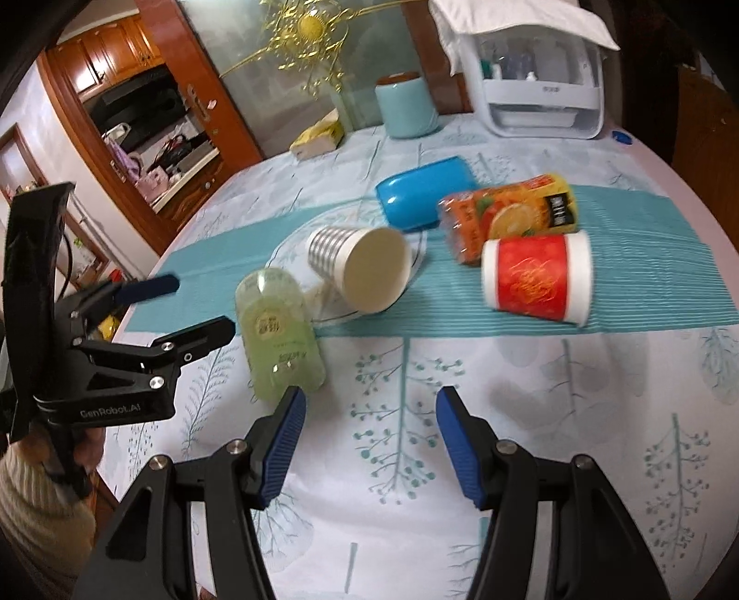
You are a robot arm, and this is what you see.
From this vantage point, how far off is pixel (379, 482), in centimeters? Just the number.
16.5
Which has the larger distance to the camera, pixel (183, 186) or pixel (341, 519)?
pixel (183, 186)
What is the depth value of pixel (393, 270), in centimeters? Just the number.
23.7
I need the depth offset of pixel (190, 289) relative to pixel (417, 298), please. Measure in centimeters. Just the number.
14.9
